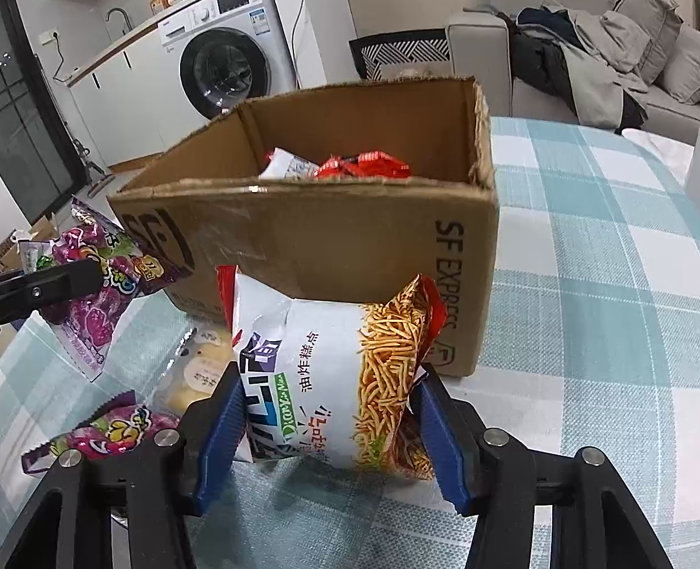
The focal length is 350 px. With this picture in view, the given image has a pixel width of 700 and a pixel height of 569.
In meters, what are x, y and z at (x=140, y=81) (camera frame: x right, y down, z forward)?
(-1.306, -1.293, 1.623)

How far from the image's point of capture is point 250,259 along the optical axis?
0.15 meters

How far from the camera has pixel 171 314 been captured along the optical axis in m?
0.24

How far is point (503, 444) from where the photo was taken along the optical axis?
0.237 ft

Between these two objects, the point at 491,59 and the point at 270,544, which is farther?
the point at 491,59

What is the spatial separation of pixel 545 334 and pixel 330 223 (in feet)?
0.47

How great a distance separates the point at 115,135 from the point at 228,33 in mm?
1405

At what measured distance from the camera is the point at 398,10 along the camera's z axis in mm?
1792

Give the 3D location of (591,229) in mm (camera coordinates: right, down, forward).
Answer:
(197, -44, 231)

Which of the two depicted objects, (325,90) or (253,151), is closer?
(325,90)

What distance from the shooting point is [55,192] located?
189.7cm

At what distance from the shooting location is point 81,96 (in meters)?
1.78

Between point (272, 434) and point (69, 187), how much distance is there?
9.918 ft

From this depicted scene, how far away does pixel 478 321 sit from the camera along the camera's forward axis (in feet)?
0.44

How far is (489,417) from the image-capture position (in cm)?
15.4

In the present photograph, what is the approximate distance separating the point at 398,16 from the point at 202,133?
2369mm

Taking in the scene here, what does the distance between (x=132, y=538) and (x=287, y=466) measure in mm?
121

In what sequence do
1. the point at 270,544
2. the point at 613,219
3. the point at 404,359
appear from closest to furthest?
the point at 404,359 → the point at 270,544 → the point at 613,219

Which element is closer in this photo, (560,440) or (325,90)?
(560,440)

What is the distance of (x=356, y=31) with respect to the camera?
1981mm

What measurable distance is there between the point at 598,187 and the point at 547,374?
224mm

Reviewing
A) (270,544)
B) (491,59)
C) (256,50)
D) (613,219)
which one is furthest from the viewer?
(256,50)

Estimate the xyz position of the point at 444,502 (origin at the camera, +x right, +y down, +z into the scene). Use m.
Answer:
(0.044, 0.097, 0.129)
